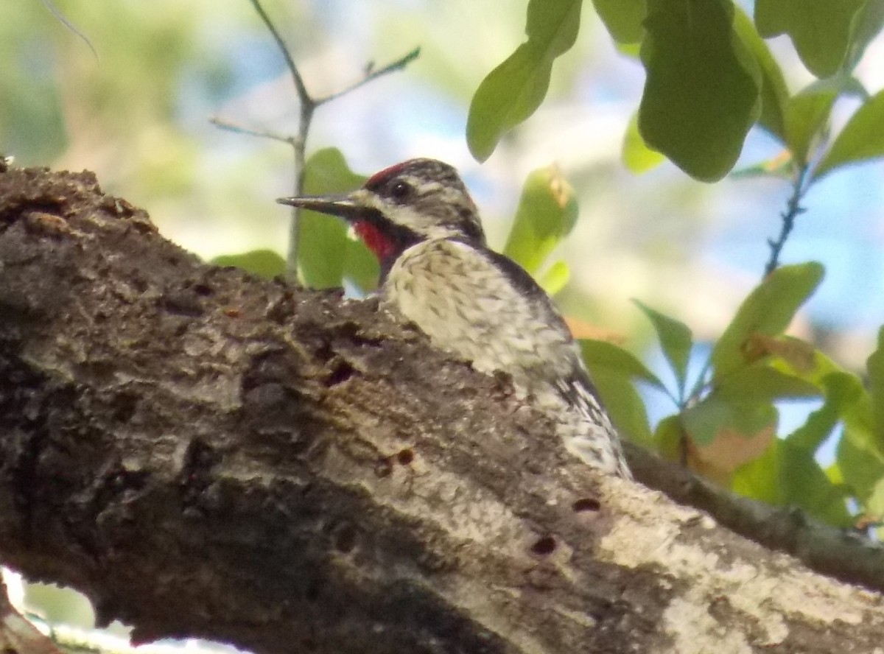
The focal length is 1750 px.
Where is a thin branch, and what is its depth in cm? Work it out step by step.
Pixel: (787, 219)
Opposite edges: (766, 275), (807, 166)
Span in pixels = sqrt((807 - 766)^2 + (275 - 166)^2) = 116 px
Physical span ≈ 3.4 cm
Distance = focal length * physical span / span in pixels = 1750 * 3.4 / 116 = 51.3 cm
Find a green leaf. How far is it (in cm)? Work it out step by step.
Pixel: (326, 229)
Opposite edges: (323, 287), (330, 147)
Span in pixels = sqrt((330 - 323)^2 + (287 - 147)^2) = 140 px
Physical span ≈ 4.1 cm
Distance = focal length * physical span / span in pixels = 1750 * 4.1 / 140 = 51.2 cm
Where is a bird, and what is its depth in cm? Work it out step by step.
Pixel: (473, 296)
Opposite edges: (367, 180), (629, 476)
Span in pixels = sqrt((629 - 367)^2 + (476 - 180)^2) = 395 px
Physical span ≈ 11.9 cm
Distance = focal length * physical span / span in pixels = 1750 * 11.9 / 395 = 52.7 cm
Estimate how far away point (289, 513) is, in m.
0.36
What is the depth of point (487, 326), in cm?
51.2
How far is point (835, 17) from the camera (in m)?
0.40
